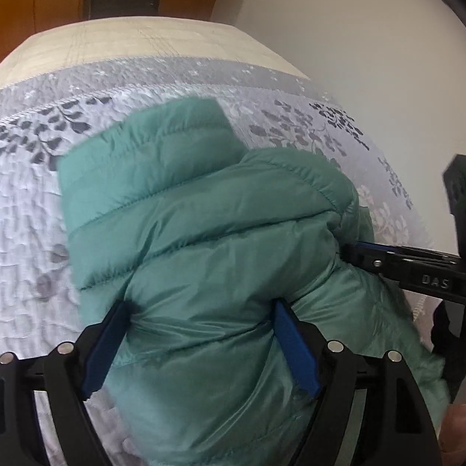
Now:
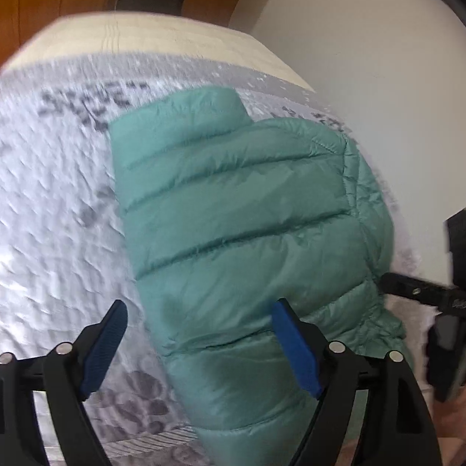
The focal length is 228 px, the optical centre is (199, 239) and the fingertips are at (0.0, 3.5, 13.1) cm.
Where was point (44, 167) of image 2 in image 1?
out of view
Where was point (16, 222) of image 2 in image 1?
out of view
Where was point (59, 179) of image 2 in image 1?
[12, 240]
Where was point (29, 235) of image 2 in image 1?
out of view
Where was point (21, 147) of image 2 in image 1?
out of view
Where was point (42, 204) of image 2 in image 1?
out of view
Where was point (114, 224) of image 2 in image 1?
[72, 296]
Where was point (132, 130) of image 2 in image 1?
[82, 174]
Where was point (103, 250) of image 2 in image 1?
[64, 330]
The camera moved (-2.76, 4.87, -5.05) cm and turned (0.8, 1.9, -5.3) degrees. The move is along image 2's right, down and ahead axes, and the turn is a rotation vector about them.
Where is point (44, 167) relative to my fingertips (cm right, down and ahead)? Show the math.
Match in image 1: out of view, so can't triangulate
Depth by eye ≈ 19.6 cm
Right of the camera ≈ -16.8 cm
Down from the camera ≈ -7.8 cm
From the fingertips = (right, down, depth) − fingertips = (-16.8, -7.8, 19.6) − (0.0, 3.5, 13.1) = (-16.8, -11.3, 6.5) cm
Between the fingers? no
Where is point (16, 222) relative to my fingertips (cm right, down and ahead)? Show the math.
Match in image 1: out of view, so can't triangulate
Depth by eye ≈ 16.5 cm
Right of the camera ≈ -17.5 cm
Down from the camera ≈ -1.6 cm
From the fingertips = (right, down, depth) − fingertips = (-17.5, -1.6, 16.5) − (0.0, 3.5, 13.1) = (-17.5, -5.1, 3.4) cm
Between the fingers? no
